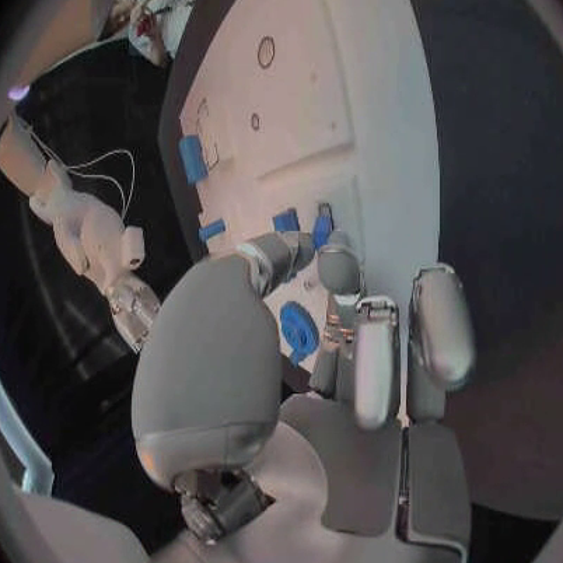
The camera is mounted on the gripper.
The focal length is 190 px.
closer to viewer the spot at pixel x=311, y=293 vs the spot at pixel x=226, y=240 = the spot at pixel x=311, y=293
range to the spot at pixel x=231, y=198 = 24.9 cm
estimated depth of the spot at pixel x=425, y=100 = 6.2 cm
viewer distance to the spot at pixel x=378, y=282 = 12.9 cm
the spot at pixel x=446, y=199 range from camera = 7.5 cm
